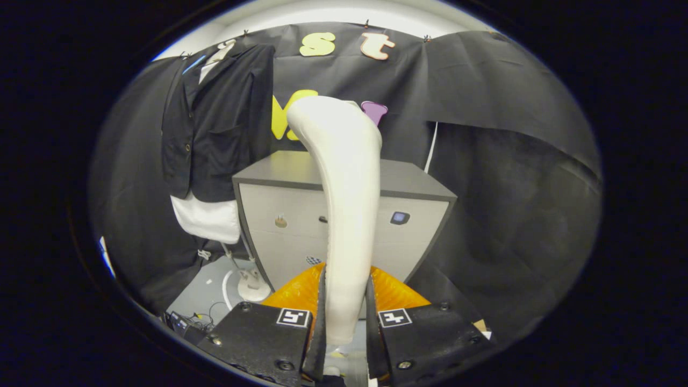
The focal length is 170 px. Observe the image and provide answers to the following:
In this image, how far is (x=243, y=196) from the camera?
36.4 cm

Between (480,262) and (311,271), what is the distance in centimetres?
80.4

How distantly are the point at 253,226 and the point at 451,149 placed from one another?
91.7cm

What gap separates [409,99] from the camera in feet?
2.562

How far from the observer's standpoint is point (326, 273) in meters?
0.113

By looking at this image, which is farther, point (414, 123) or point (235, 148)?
point (414, 123)

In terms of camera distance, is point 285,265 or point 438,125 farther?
point 438,125

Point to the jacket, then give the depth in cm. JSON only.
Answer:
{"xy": [217, 121], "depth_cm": 33.5}

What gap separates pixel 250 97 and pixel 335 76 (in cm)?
56.6

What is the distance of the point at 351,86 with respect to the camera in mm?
731

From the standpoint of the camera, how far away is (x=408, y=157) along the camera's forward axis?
3.099ft

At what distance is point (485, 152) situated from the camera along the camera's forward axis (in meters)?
0.529

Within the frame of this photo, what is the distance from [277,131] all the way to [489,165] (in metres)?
1.002

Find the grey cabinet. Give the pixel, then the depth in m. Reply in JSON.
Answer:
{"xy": [301, 177], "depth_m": 0.384}

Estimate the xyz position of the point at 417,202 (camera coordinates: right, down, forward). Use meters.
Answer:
(0.162, 0.018, 0.384)

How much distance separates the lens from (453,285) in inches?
26.73

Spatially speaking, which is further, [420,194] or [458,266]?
[458,266]

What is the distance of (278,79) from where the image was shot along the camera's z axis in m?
0.654

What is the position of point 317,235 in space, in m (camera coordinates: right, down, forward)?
(-0.079, 0.115, 0.426)

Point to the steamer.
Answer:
(344, 204)
